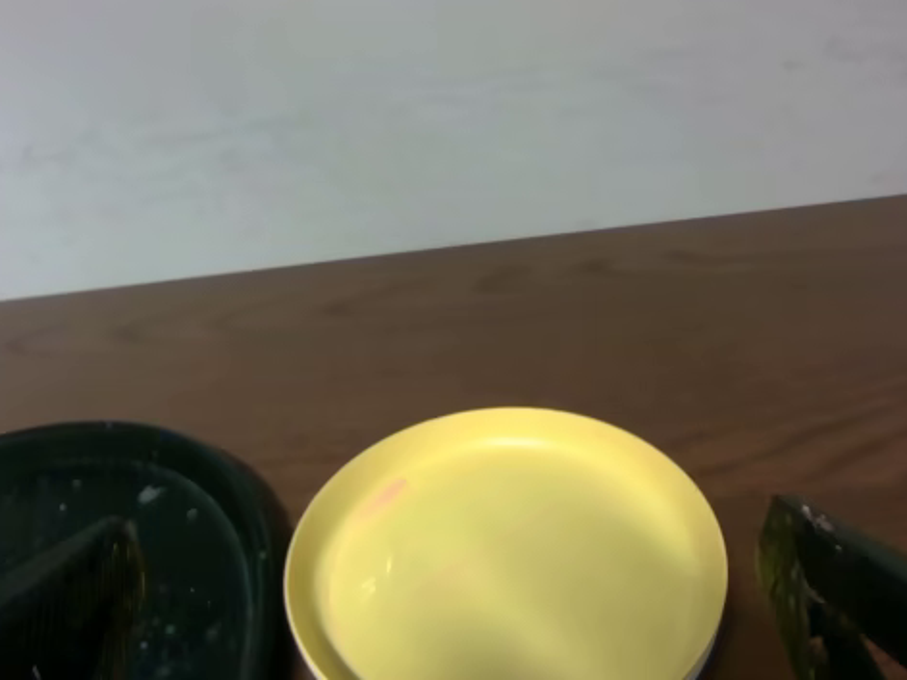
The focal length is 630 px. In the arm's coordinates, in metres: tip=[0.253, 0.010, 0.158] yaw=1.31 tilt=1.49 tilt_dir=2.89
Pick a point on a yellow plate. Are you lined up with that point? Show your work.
Yellow plate: at (507, 551)
Spot straight below the gripper: below the image
Offset right in the image ≈ 0.012 m
Offset up in the image ≈ 0.138 m
Image right, in the arm's axes = (cos(yaw), sin(yaw)) = (cos(1.31), sin(1.31)) = (0.258, 0.966)
Image up, in the arm's axes = (-sin(yaw), cos(yaw)) = (-0.966, 0.258)
Move = offset right × image right + offset up × image up = 0.012 × (0.258, 0.966) + 0.138 × (-0.966, 0.258) = (-0.130, 0.047) m
Target = tip + move = (0.253, 0.010) + (-0.130, 0.047) = (0.123, 0.057) m
Distance to move = √((-0.130)² + 0.047²) = 0.138 m
Lined up (within 0.02 m)? 0.138 ≥ 0.02, so no
